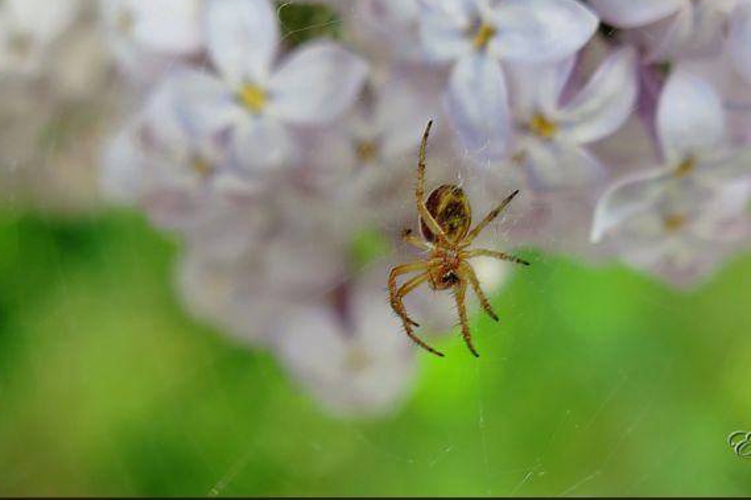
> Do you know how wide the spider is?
9 mm or so.
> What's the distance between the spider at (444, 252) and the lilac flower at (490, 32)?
Straight line: 17 mm.
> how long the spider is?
That's around 16 mm.
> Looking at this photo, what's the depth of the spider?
Depth: 117 mm.
